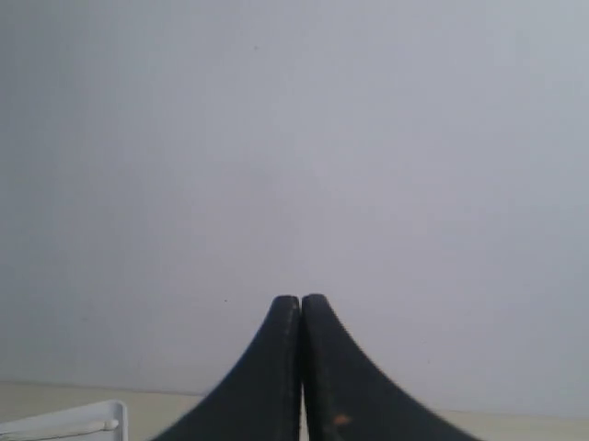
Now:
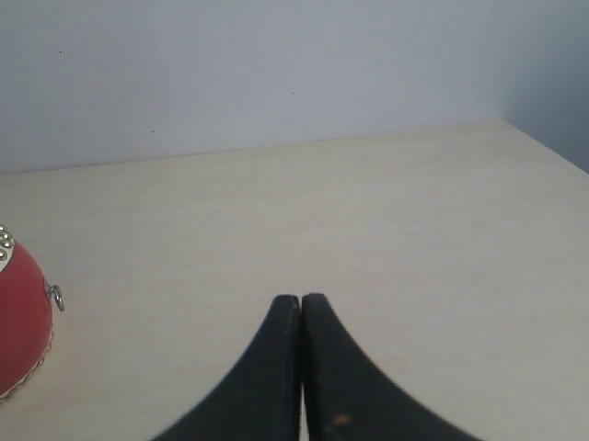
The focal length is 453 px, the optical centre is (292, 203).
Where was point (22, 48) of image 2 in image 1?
[197, 295]
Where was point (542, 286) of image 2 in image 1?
out of view
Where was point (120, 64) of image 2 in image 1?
hidden
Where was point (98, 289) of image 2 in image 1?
out of view
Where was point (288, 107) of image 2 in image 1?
[422, 373]
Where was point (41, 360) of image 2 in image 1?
out of view
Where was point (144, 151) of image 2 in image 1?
hidden
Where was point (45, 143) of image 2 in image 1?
[194, 371]
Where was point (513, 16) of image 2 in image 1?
out of view
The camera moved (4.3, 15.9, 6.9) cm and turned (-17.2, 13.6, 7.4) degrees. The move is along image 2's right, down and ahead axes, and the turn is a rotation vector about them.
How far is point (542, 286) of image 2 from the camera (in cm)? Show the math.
Same point in image 1: out of view, so can't triangulate
Estimated depth: about 39.8 cm
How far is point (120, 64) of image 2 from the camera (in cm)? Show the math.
Same point in image 1: hidden, so can't triangulate
Estimated depth: about 59.9 cm
